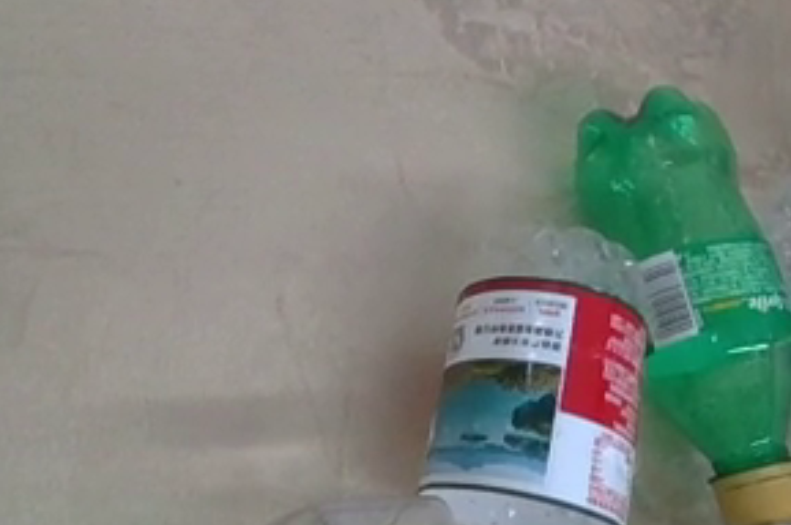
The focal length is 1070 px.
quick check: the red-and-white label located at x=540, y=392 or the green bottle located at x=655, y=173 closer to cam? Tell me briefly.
The red-and-white label is closer to the camera.
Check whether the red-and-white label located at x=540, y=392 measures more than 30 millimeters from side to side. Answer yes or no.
yes
